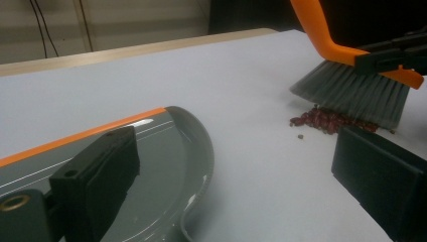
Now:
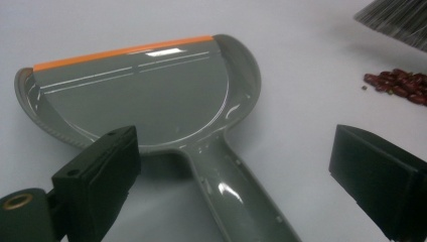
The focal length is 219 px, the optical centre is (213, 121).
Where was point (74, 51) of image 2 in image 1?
[18, 144]
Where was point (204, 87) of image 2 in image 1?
[162, 162]
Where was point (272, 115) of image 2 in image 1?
[232, 180]
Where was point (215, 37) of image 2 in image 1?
[167, 109]
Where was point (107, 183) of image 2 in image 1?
on the gripper
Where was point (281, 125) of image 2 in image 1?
[241, 189]
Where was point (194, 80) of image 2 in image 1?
[151, 156]
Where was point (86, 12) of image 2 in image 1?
[34, 98]
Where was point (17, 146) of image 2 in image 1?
out of view
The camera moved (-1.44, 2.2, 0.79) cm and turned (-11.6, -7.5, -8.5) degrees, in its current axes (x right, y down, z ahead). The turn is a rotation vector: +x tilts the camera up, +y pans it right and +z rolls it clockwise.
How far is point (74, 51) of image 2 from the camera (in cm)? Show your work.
Same point in image 1: (18, 144)
Lens distortion: small
Without the rotation = (18, 144) rotated by (11.6, 7.5, 8.5) degrees = (64, 75)
Shift in y = 75 - 51 = 24 px
Pixels from centre = 75 - 121 = -46 px
Depth = (focal length * move down - pixels from centre * move ahead) / shift = (219 * 2.2 - (-46) * 0.79) / 24 = (481.8 - (-36.34)) / 24 = 518.14 / 24 = 21.6 cm
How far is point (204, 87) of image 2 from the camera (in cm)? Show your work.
Same point in image 1: (162, 162)
Lens distortion: small
Without the rotation = (162, 162) rotated by (11.6, 7.5, 8.5) degrees = (190, 111)
Shift in y = 111 - 87 = 24 px
Pixels from centre = 111 - 121 = -10 px
Depth = (focal length * move down - pixels from centre * move ahead) / shift = (219 * 2.2 - (-10) * 0.79) / 24 = (481.8 - (-7.9)) / 24 = 489.7 / 24 = 20.4 cm
